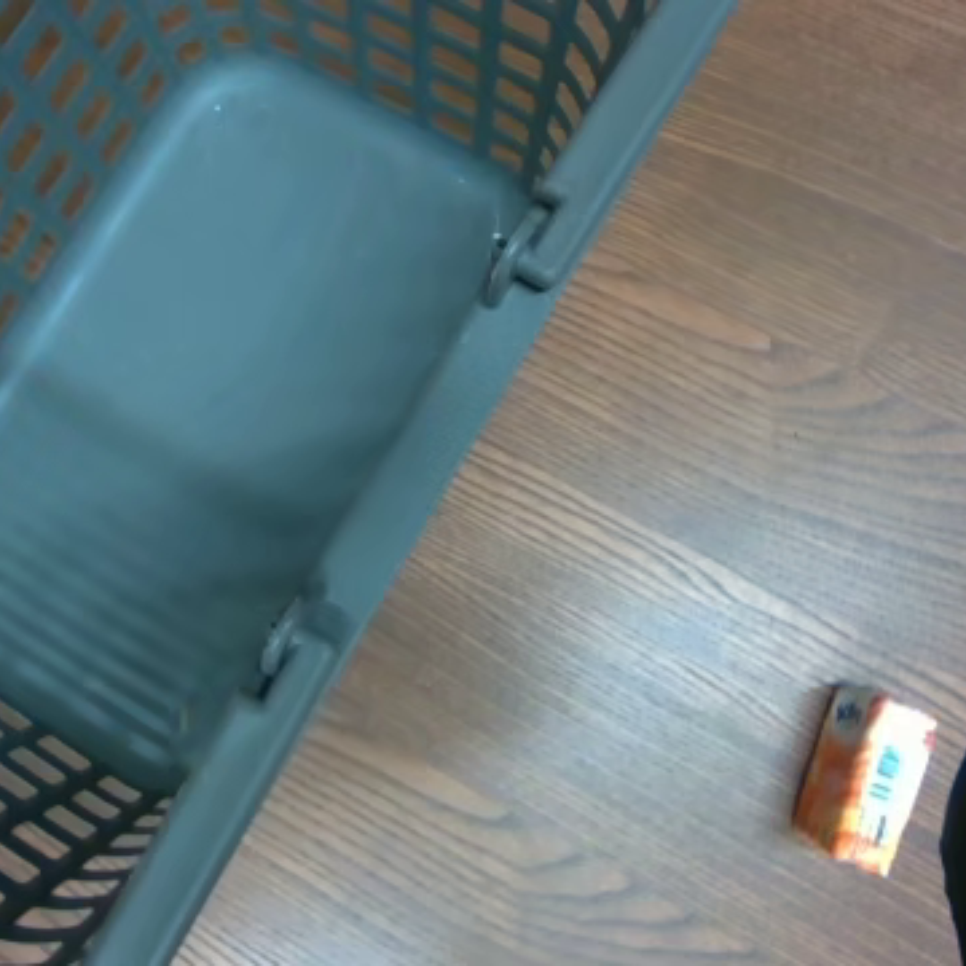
distance from fingertips to the basket located at (401, 511)?
A. 17.0 centimeters
B. 10.1 centimeters
C. 28.7 centimeters
D. 48.5 centimeters
B
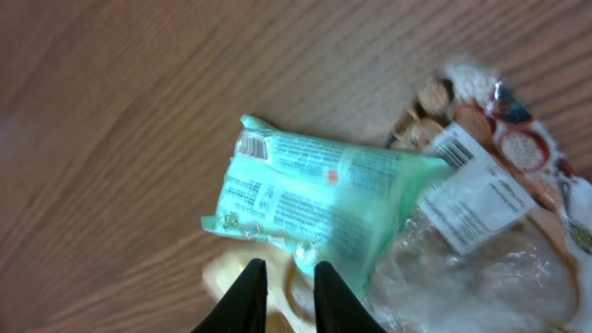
distance from fingertips to the mint-green soft plastic packet located at (314, 200)?
A. 3.4 centimeters
B. 7.4 centimeters
B
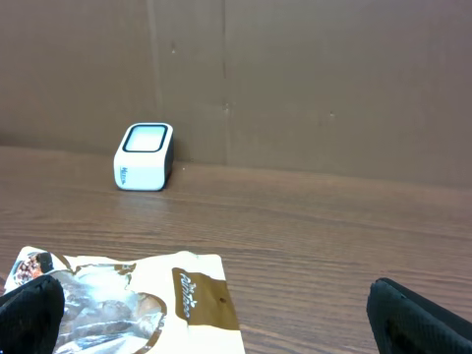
distance from fingertips to the bag located at (221, 329)?
A. 10.6 centimeters
B. 5.0 centimeters
C. 22.3 centimeters
C
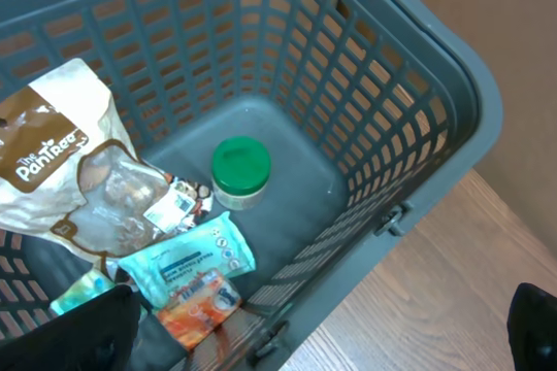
distance from fingertips to the grey basket located at (436, 93)?
A. 25.4 centimeters
B. 11.8 centimeters
C. 5.5 centimeters
D. 2.6 centimeters
A
